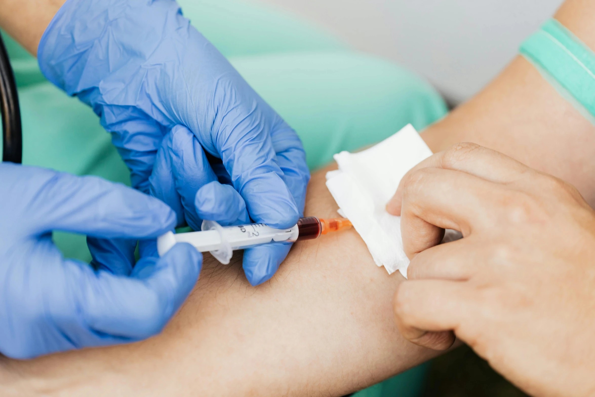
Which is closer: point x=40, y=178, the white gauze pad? Going with point x=40, y=178.
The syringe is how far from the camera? 22.3 centimeters from the camera.
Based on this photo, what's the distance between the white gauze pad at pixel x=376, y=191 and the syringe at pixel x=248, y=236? The distance is about 7.6 centimeters.
